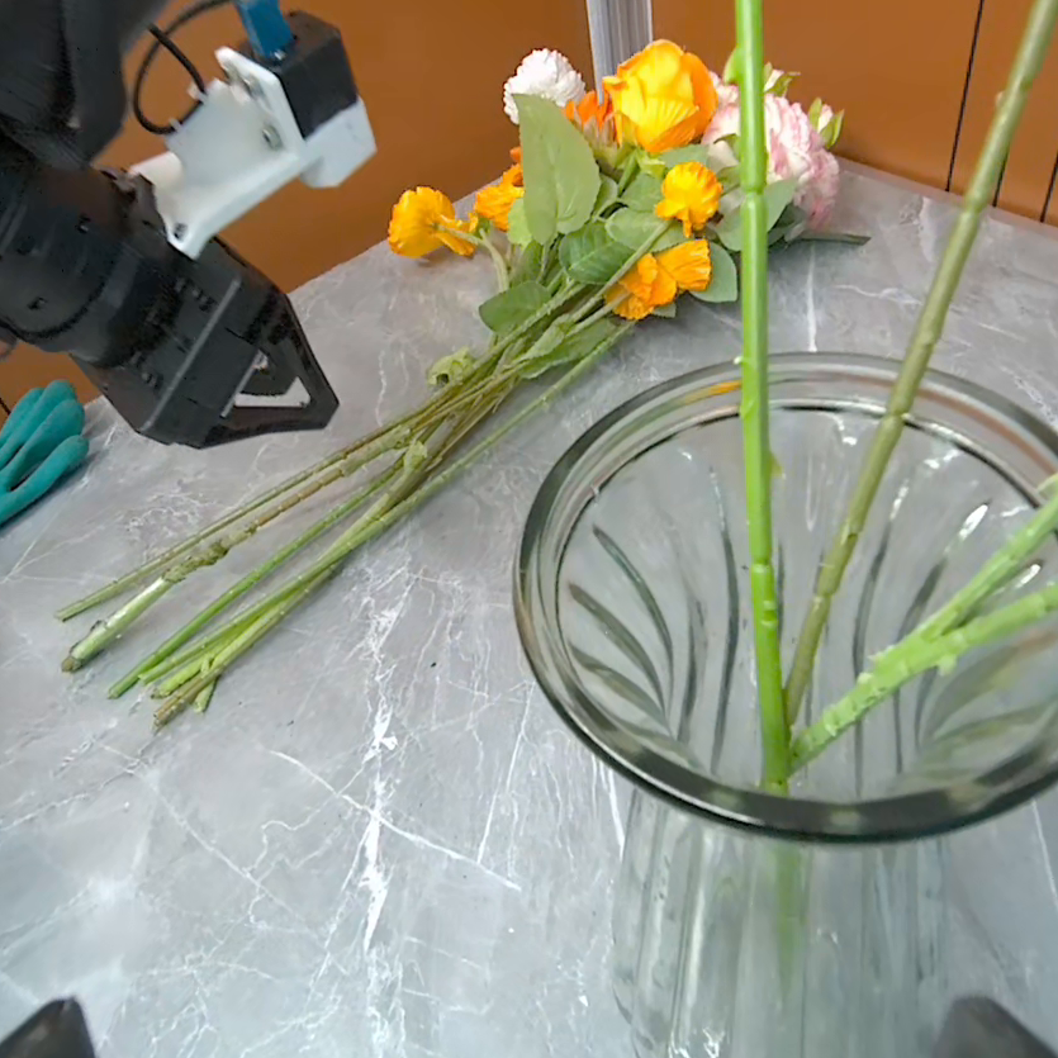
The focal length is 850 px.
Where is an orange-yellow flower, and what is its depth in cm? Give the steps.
Location: (665, 94)
Endpoints: (617, 119), (710, 73)
Apparent span = sqrt((710 - 617)**2 + (119 - 73)**2) = 104 px
Physical span ~ 6.1 cm
Depth = focal length * physical span / apparent span = 850 * 6.1 / 104 = 49.9 cm
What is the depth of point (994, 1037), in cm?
8.6
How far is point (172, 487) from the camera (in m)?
0.55
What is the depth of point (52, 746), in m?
0.43
